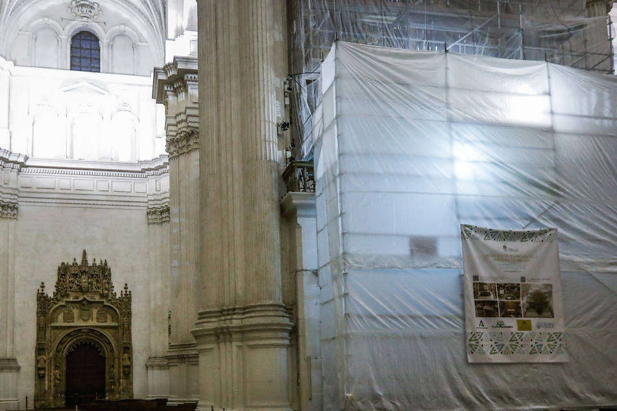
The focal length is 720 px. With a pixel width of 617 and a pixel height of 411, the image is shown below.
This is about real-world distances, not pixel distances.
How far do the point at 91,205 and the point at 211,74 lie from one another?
16.9m

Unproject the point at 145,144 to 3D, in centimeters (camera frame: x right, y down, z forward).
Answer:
(-722, -271, 3168)

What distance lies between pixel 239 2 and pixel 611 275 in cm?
889

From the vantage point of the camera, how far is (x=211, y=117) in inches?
578

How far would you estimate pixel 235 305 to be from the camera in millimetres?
13342

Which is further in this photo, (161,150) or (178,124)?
(161,150)

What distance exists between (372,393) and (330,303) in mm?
1887

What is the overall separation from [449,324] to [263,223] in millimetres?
3859

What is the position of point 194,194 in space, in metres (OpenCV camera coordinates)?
(-3.41, -0.32, 21.48)

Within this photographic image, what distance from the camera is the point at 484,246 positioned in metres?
12.5

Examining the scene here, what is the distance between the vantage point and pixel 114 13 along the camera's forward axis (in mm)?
32511

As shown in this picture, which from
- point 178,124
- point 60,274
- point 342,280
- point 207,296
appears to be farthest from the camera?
point 60,274

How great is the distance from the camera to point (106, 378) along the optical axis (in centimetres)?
2861

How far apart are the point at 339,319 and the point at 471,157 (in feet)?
12.5

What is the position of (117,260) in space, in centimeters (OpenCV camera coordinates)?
(-800, 233, 2981)

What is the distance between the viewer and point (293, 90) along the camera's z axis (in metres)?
14.7

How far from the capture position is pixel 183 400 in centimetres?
2017

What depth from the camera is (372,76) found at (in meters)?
12.7

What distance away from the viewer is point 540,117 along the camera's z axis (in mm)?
13594

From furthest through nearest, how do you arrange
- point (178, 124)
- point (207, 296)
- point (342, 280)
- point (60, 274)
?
point (60, 274) → point (178, 124) → point (207, 296) → point (342, 280)

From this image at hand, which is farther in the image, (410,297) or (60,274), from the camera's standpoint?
(60,274)

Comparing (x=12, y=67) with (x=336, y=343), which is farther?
(x=12, y=67)

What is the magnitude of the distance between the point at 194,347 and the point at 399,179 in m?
10.3
